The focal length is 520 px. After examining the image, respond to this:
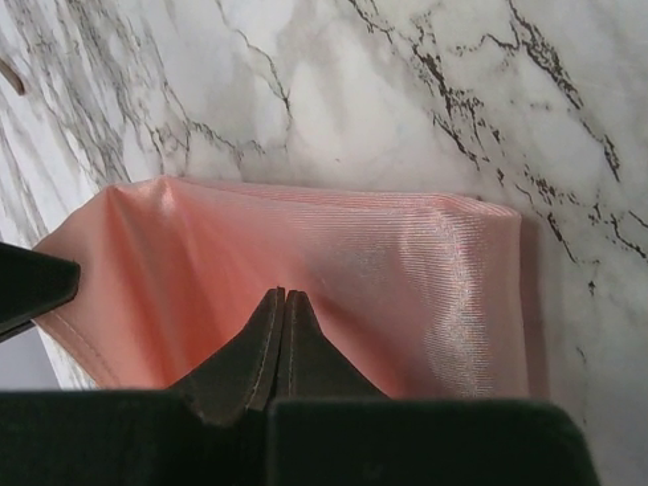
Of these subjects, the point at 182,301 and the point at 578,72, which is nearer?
the point at 578,72

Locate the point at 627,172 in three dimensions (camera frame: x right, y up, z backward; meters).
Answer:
(0.051, 0.012, -0.088)

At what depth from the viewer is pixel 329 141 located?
13.8 centimetres

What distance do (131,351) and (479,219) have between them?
0.412 feet

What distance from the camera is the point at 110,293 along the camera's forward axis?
0.176 metres

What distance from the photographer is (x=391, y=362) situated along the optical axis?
0.140 m

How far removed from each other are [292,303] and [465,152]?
55 millimetres

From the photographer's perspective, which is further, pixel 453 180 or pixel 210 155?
pixel 210 155

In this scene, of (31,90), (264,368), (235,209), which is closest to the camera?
(264,368)

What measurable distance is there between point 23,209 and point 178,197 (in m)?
0.335

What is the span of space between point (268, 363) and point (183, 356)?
0.109m

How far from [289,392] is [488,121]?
0.214 ft

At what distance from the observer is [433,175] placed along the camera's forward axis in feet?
0.383

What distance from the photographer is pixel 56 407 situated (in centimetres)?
3.3

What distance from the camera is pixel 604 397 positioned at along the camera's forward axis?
0.102 metres

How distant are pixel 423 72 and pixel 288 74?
45mm

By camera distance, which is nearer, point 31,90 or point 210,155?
point 210,155

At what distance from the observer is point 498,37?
97mm

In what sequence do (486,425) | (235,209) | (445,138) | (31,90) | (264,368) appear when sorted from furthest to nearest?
(31,90), (235,209), (445,138), (264,368), (486,425)

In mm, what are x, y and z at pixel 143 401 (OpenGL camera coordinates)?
(-12, -10, -34)

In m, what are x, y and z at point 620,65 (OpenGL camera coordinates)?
(0.048, 0.029, -0.084)

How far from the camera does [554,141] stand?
9.5 cm

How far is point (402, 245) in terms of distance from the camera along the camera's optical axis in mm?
123
